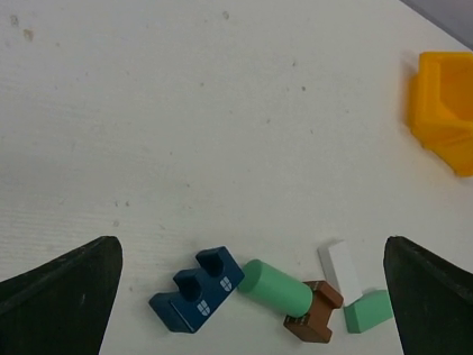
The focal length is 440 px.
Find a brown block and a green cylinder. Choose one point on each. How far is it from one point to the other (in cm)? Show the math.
Brown block: at (311, 328), depth: about 35.8 cm
Green cylinder: at (271, 287), depth: about 34.1 cm
Gap across the image: about 5.0 cm
Depth gap = 35.8 - 34.1 = 1.7 cm
Total distance = sqrt(gap across the image^2 + depth gap^2) = sqrt(5.0^2 + 1.7^2) = 5.3 cm
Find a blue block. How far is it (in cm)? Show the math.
Pixel: (183, 309)
Edges: (164, 323), (232, 258)
Size in pixels = sqrt((232 - 164)^2 + (323 - 258)^2) = 94 px
Real size: about 6.4 cm
Depth = focal length * real size / size in pixels = 440 * 6.4 / 94 = 30.0 cm
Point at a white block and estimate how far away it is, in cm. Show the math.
Pixel: (336, 258)
Edges: (330, 244), (349, 304)
Size in pixels = sqrt((349 - 330)^2 + (304 - 244)^2) = 63 px
Real size: about 6.3 cm
Depth = focal length * real size / size in pixels = 440 * 6.3 / 63 = 44.0 cm
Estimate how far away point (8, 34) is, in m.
0.275
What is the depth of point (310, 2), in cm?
50.0
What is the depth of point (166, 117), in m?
0.341
